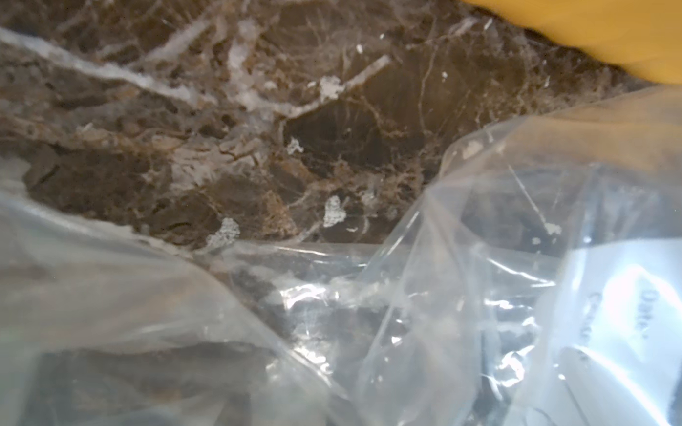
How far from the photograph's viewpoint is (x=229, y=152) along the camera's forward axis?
0.101m

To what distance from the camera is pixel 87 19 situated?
81 mm

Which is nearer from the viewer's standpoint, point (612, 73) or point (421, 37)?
point (421, 37)

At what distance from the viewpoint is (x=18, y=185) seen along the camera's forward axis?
0.077 meters

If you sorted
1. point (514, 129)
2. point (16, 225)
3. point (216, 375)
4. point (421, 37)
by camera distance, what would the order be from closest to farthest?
point (16, 225), point (216, 375), point (421, 37), point (514, 129)

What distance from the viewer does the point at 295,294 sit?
114 mm

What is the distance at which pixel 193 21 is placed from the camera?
0.306 feet

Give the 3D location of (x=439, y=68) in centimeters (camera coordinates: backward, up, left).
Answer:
(-13.1, 5.0, -3.5)

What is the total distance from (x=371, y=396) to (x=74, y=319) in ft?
0.359

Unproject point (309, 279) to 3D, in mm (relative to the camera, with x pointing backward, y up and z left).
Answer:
(-116, -23, 12)

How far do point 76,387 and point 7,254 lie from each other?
4.2 centimetres

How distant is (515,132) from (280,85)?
100 mm

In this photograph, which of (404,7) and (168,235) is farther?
(404,7)

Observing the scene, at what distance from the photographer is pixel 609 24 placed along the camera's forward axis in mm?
117

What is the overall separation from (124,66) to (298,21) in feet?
0.179

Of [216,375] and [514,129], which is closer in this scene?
[216,375]

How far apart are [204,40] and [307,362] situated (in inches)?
4.20

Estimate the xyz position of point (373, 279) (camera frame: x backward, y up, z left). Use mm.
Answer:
(-128, -24, -11)

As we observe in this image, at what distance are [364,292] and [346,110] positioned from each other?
62 millimetres

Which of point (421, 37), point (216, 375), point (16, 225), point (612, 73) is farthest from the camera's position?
point (612, 73)

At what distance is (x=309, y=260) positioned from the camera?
0.116m

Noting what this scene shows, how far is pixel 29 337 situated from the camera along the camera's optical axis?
0.262ft

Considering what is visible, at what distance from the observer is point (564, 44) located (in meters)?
0.138
